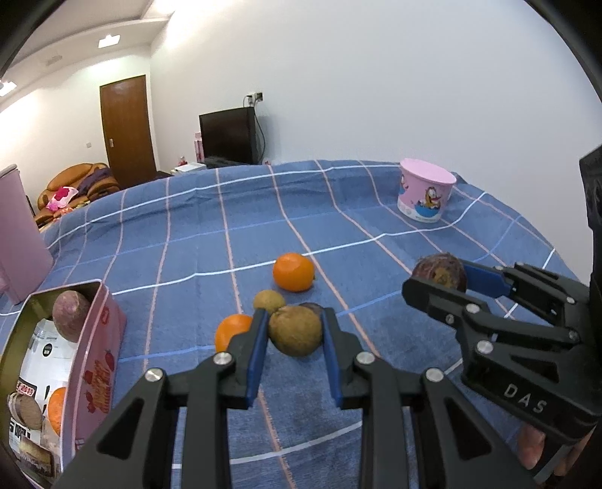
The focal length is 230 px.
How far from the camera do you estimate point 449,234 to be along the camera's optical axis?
0.31 meters

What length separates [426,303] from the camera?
11.2 cm

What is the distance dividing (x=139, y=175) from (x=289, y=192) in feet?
14.21

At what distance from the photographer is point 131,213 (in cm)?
30.6

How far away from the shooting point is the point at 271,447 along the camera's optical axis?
0.339 ft

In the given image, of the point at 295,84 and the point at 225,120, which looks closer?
the point at 295,84

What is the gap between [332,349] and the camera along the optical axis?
0.09 metres

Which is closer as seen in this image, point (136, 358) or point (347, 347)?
point (347, 347)

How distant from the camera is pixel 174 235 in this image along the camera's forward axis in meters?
0.30

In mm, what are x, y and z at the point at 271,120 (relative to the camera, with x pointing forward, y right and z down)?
(1396, -163, -956)

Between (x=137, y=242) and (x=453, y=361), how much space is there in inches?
16.08

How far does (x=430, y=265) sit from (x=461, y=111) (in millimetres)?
976

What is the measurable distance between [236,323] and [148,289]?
13.6 centimetres

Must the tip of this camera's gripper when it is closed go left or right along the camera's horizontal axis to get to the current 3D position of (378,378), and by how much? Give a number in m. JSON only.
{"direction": "right", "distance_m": 0.029}

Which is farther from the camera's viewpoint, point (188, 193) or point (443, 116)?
point (443, 116)

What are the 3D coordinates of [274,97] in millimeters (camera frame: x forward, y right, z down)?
(1274, -134, -1077)

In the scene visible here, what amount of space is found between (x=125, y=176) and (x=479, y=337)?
15.005 feet

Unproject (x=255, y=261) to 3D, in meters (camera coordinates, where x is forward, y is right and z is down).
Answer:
(0.256, -0.044, 0.005)

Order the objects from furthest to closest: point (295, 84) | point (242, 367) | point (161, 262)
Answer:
point (295, 84), point (161, 262), point (242, 367)

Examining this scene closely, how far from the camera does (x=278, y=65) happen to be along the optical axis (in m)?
1.11

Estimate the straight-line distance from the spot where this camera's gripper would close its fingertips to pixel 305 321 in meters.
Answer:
0.03

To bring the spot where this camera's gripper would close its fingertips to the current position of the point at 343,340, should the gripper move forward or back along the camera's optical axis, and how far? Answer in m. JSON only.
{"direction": "back", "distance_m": 0.039}

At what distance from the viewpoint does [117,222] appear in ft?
0.98

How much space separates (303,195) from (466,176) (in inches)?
33.10

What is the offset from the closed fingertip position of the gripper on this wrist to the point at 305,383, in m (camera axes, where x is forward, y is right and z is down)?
(0.012, 0.008, 0.053)

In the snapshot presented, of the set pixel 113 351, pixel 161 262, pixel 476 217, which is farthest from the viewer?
pixel 476 217

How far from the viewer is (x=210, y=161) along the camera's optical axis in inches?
73.19
